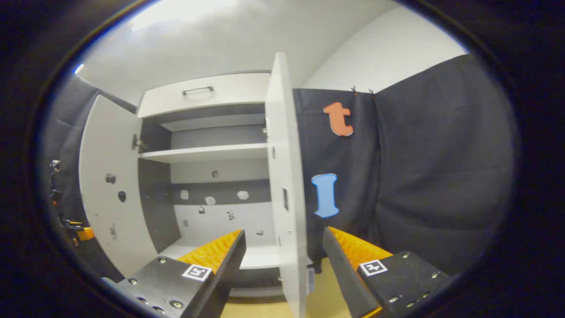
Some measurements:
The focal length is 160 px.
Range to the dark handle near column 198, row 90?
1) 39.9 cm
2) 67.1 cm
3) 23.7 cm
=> 1
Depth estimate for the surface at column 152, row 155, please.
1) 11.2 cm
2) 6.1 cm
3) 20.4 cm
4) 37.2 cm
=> 4
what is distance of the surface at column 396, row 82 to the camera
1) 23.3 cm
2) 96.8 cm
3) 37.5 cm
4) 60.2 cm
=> 4
